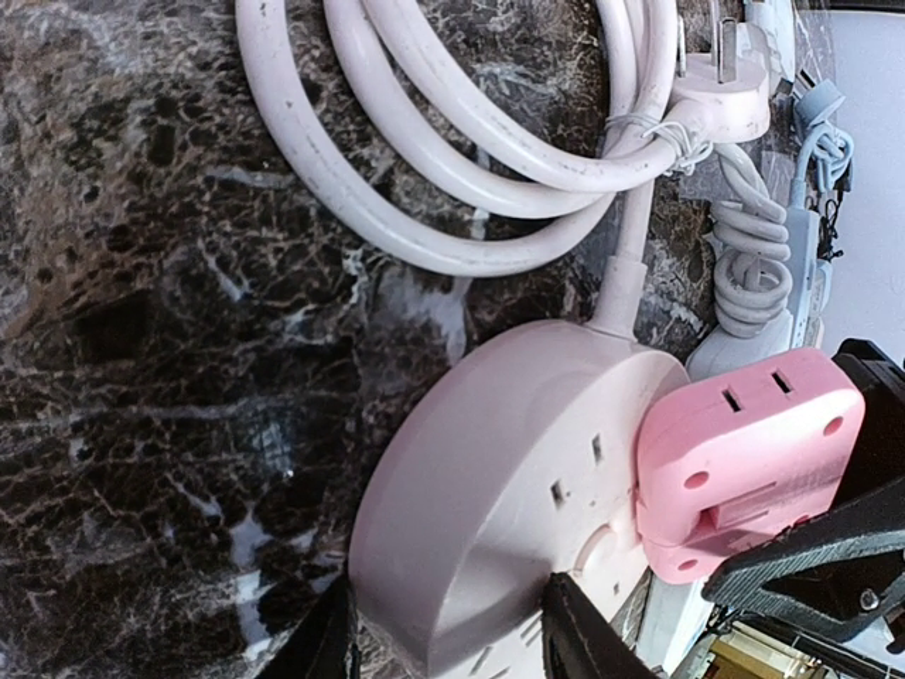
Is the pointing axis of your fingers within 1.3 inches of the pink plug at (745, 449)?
No.
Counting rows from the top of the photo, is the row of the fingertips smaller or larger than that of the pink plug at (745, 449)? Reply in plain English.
The row number is larger for the fingertips.
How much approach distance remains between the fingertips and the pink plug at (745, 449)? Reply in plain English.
Along the gripper's pointing direction, the pink plug at (745, 449) lies ahead of the fingertips by 1.2 centimetres.
